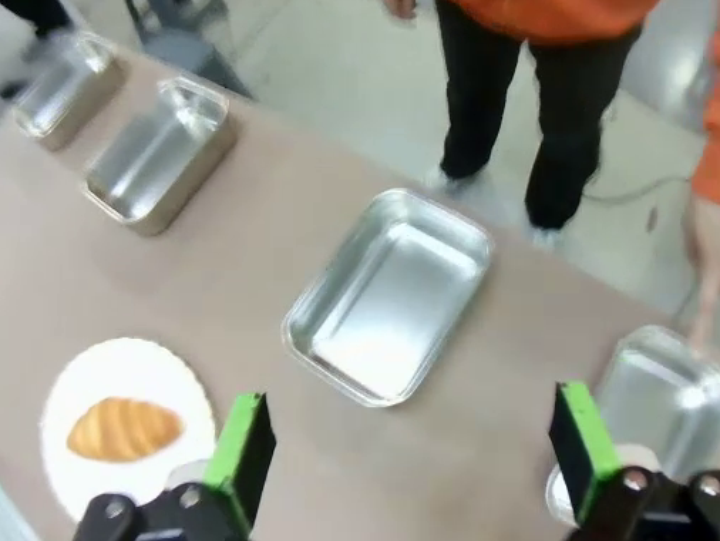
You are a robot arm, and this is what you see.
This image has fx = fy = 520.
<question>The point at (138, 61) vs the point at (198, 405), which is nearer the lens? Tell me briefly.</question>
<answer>I'd say the point at (198, 405).</answer>
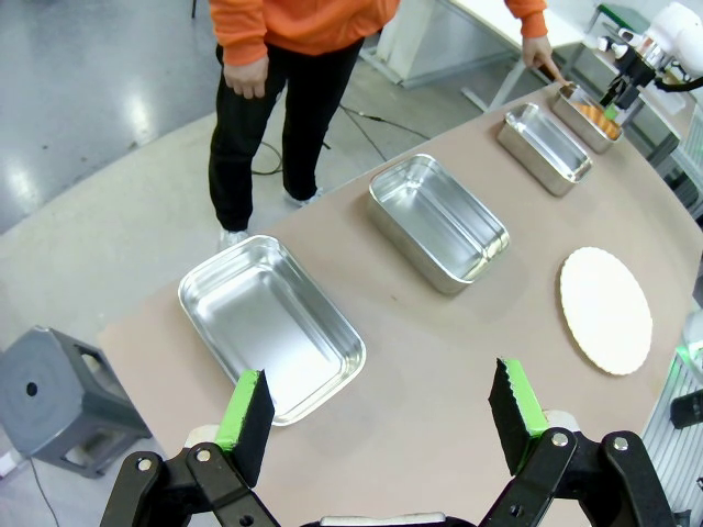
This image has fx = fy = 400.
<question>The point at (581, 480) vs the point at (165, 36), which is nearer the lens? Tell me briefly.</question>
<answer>I'd say the point at (581, 480).</answer>
